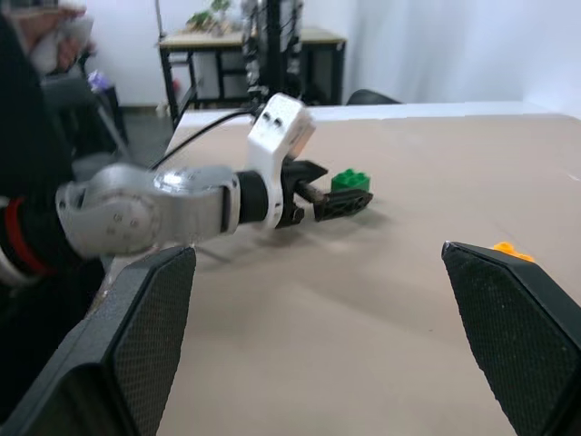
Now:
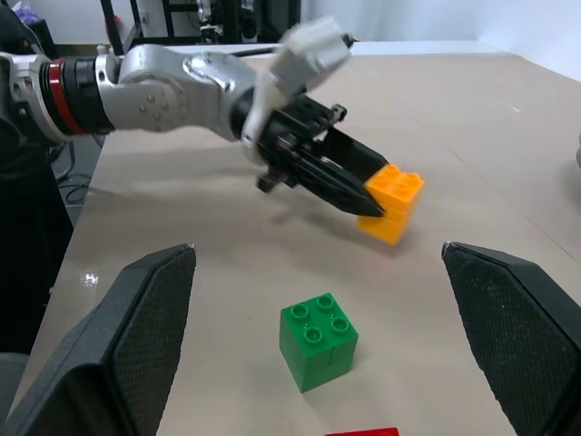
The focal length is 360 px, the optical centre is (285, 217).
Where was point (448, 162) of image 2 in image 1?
[499, 230]
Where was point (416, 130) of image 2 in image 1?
[463, 195]
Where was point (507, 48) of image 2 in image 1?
[556, 109]
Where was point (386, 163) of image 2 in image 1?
moved
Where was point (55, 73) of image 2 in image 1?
moved
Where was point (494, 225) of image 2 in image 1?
hidden
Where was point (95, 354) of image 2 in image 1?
on the gripper
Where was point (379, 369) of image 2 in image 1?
out of view
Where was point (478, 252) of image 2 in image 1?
on the gripper
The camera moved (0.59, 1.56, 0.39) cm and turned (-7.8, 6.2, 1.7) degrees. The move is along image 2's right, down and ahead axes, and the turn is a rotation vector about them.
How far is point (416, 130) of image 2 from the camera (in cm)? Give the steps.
Same point in image 1: (463, 195)
Lens distortion: small
Without the rotation = (463, 195) rotated by (7.8, -6.2, -1.7) degrees = (418, 143)
Parallax in y = 143 - 130 = 13 px
Pixels from centre = 143 - 217 = -74 px
Depth = (focal length · move down - pixels from centre · move ahead) / parallax = (360 · 1.56 - (-74) · 0.39) / 13 = (561.6 - (-28.86)) / 13 = 590.46 / 13 = 45.4 cm
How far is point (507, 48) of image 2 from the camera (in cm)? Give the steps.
Same point in image 1: (556, 109)
Lens distortion: small
Without the rotation = (556, 109) rotated by (7.8, -6.2, -1.7) degrees = (507, 56)
Parallax in y = 56 - 48 = 8 px, too small to triangulate
Depth ≈ 76.7 cm
